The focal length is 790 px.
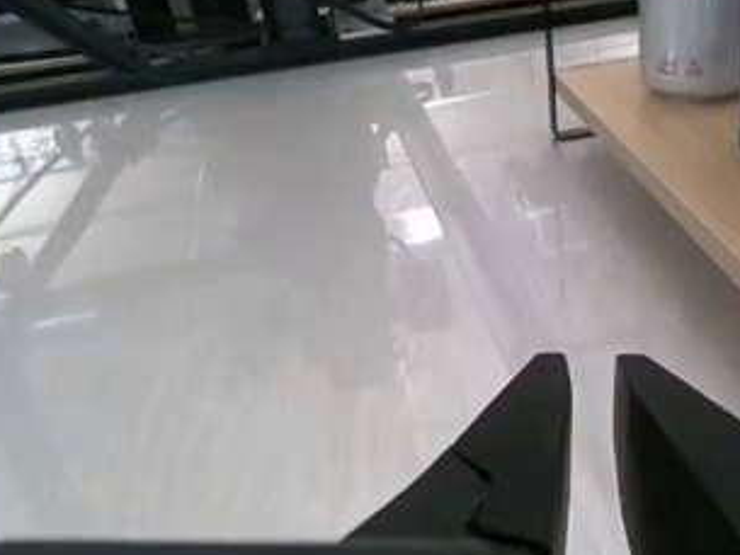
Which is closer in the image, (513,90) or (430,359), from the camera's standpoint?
(430,359)

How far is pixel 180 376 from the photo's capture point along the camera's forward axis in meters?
0.36

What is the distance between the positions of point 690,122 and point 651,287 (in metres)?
0.10

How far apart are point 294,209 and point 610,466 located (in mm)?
264

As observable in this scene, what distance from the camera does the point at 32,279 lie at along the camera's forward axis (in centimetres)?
45.3

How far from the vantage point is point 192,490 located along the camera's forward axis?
297 mm

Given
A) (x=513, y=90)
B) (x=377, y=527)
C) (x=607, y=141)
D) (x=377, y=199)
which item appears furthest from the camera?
(x=513, y=90)

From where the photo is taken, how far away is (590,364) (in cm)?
31.0

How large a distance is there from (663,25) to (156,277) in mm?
293

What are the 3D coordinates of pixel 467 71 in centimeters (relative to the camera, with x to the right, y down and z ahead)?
(8.0, -16.7, 63.1)

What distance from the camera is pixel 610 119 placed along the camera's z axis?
0.40m

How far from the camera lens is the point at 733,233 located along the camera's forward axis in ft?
0.94

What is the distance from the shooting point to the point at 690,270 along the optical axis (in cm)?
35.1

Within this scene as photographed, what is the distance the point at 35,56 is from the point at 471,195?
0.51 meters

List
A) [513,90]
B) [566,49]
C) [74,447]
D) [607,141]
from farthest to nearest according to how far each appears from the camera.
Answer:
[566,49], [513,90], [607,141], [74,447]

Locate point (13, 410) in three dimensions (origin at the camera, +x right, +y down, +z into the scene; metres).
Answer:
(-0.143, 0.054, 0.356)

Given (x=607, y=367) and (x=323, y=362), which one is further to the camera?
(x=323, y=362)

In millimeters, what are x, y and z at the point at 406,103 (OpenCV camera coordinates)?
(29, -131, 591)

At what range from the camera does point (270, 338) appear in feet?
1.21

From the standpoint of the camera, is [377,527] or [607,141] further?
[607,141]

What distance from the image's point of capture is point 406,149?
0.52m

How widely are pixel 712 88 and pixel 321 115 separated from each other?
0.978ft

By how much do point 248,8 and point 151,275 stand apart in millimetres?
384
